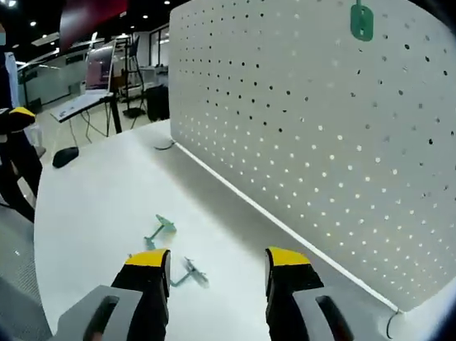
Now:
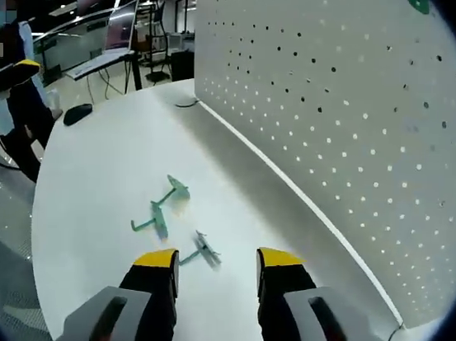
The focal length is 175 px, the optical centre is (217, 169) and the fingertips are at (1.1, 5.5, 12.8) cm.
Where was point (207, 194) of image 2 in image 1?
[191, 228]
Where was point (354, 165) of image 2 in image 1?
[335, 182]
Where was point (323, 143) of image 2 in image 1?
[302, 167]
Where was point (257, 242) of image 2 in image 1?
[242, 267]
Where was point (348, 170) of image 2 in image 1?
[329, 187]
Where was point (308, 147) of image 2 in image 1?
[289, 172]
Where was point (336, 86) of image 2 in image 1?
[307, 115]
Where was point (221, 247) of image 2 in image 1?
[208, 269]
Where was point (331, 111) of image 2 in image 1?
[305, 138]
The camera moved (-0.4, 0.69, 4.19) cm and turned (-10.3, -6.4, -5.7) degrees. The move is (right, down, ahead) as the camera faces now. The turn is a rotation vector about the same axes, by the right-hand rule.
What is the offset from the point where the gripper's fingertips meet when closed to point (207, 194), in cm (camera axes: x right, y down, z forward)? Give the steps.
In image 1: (191, 228)
Lens distortion: small
Without the rotation = (191, 228) rotated by (10.3, 6.4, 5.7) degrees = (208, 192)
Shift in y = 192 − 194 = -2 px, too small to triangulate
Depth ≈ 23.2 cm
Right of the camera ≈ -1.3 cm
Down from the camera ≈ 3.5 cm
Offset = (right, down, depth) − fingertips = (-1.3, 3.5, 23.2) − (1.1, 5.5, 12.8) = (-2.4, -2.0, 10.4) cm
Between the fingers? no
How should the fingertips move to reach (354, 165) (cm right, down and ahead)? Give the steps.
In image 1: (335, 182)
Lens distortion: too large to triangulate
Depth ≈ 14.7 cm
Right of the camera ≈ 15.1 cm
Down from the camera ≈ -0.3 cm
Offset = (right, down, depth) − fingertips = (15.1, -0.3, 14.7) − (1.1, 5.5, 12.8) = (14.0, -5.8, 1.9) cm
Between the fingers? no
